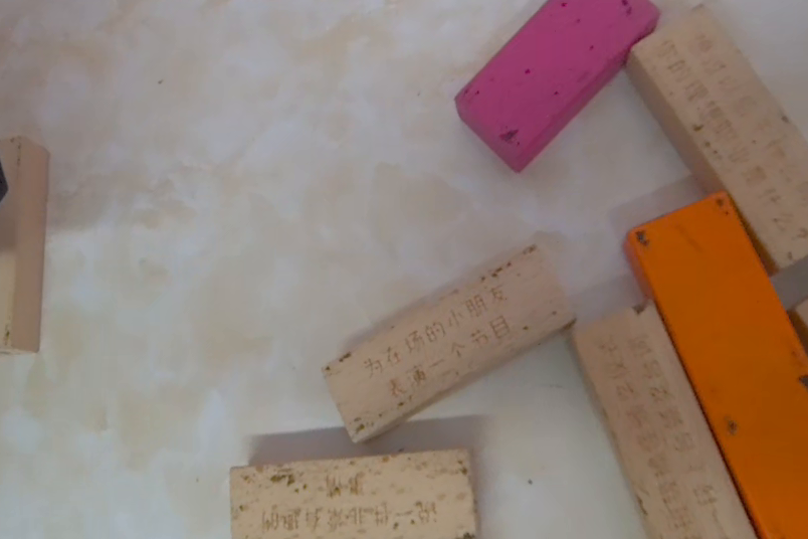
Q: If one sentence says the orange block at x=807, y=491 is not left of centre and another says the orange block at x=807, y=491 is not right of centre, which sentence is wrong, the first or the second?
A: the second
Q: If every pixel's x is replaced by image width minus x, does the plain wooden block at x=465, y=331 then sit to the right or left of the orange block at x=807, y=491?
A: right
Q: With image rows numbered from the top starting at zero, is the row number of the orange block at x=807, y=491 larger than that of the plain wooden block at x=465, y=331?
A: yes
